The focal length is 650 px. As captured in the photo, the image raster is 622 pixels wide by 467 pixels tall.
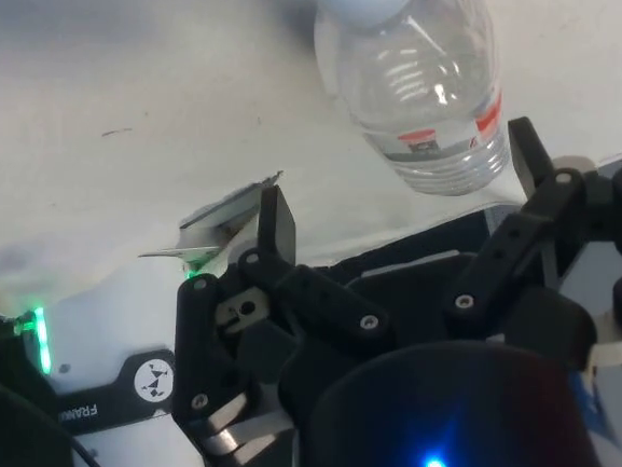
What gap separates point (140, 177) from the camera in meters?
0.422

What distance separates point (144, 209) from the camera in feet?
1.600

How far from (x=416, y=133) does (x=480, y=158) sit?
69 mm

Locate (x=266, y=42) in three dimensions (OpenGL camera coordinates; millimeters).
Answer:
(-19, 82, -284)

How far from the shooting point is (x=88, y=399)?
559mm

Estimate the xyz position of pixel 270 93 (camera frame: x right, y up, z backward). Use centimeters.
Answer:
(-2.1, 7.1, -33.6)

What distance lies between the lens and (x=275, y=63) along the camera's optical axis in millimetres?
304

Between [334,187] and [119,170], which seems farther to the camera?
[334,187]

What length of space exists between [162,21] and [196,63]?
1.50 inches

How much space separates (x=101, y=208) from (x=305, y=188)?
16.0 centimetres

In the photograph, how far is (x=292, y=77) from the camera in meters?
0.322

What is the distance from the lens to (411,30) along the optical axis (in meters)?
0.197

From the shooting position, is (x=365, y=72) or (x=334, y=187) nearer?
(x=365, y=72)

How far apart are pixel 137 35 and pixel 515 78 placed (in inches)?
9.17

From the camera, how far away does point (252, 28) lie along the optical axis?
269mm

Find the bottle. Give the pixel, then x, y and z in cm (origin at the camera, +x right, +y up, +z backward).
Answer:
(422, 80), at (3.6, 5.0, -21.5)

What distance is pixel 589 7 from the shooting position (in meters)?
0.320

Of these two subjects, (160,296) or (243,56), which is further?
(160,296)
